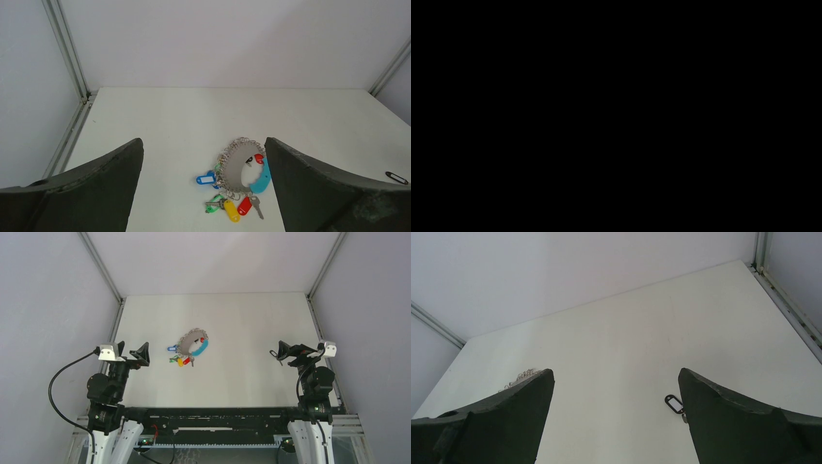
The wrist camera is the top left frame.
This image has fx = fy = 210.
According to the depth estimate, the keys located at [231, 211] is 445 mm from the camera.
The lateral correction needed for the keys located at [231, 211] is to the right.
